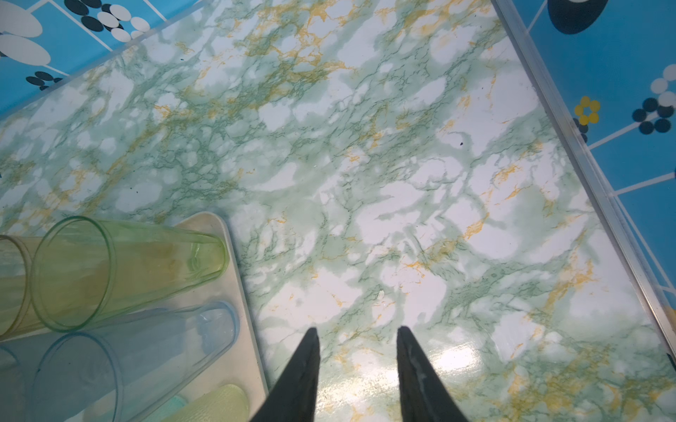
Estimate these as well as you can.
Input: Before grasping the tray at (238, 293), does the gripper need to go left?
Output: Yes
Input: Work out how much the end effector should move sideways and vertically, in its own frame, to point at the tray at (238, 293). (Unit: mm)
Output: Left 143 millimeters, down 136 millimeters
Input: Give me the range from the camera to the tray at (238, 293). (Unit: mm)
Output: 297 millimeters
